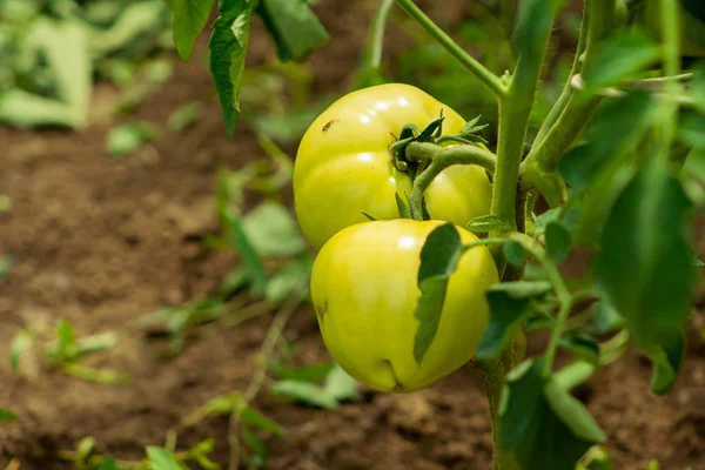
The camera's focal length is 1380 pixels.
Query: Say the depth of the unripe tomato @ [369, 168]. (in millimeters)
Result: 575
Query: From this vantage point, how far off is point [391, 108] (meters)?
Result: 0.590
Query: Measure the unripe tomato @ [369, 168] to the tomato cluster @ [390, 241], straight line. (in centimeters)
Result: 6.1
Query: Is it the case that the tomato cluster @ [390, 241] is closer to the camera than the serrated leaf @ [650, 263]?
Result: No
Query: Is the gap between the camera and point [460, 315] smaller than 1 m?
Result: Yes
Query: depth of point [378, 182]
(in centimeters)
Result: 57.2
